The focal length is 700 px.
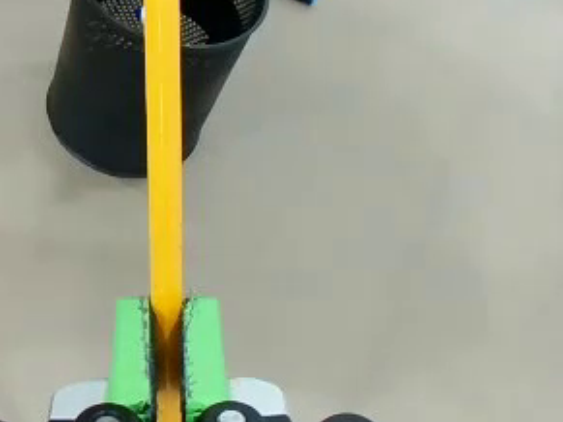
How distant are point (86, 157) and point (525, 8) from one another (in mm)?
403

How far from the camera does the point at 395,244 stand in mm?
372

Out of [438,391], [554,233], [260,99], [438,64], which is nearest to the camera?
[438,391]

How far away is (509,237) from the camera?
410mm

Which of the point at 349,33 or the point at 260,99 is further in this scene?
the point at 349,33

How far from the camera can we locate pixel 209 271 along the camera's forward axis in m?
0.320

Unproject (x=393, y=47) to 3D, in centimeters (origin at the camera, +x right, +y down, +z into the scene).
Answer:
(7.6, -10.5, 45.0)

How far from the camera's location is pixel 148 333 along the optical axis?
13.3 centimetres

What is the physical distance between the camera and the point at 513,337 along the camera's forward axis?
0.376 m

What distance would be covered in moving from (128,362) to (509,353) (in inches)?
11.64

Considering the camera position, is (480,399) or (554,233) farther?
(554,233)

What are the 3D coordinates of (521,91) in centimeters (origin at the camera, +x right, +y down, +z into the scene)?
(17.6, -8.2, 48.6)

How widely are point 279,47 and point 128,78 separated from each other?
0.158 metres

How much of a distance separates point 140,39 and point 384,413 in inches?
7.92

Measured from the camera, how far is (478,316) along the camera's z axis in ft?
1.222

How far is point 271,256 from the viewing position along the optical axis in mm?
338

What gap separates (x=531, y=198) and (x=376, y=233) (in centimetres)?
13.0

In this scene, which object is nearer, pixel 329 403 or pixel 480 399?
pixel 329 403

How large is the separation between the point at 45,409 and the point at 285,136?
192 mm

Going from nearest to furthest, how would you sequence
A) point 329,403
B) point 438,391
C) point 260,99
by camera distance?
1. point 329,403
2. point 438,391
3. point 260,99

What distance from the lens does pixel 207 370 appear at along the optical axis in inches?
4.81

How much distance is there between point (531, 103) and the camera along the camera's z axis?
1.593ft

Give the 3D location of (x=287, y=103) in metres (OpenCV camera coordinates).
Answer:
(0.004, -0.059, 0.389)
